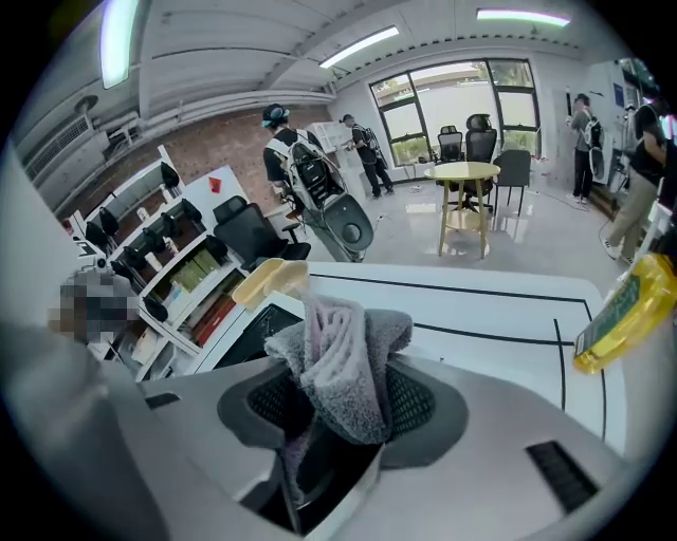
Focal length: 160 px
Operator: What distance is the cloth from the camera at? Answer 'null' if you can't see it.
Robot: The camera is 7 cm from the cloth.
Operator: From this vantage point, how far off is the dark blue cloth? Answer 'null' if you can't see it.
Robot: null
